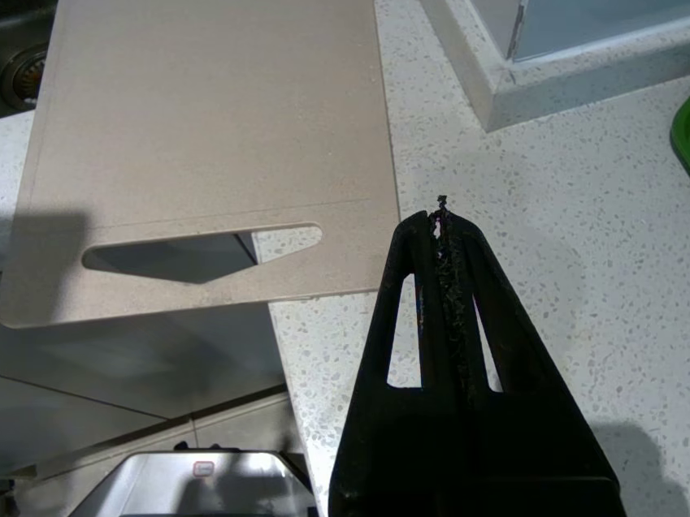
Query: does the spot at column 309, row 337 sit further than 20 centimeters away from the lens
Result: Yes
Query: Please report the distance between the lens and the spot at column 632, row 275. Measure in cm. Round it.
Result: 32 centimeters
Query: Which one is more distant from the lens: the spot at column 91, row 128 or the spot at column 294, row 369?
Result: The spot at column 91, row 128
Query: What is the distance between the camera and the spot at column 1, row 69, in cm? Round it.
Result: 69 centimeters
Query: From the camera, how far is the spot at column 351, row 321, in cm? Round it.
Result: 30 centimeters
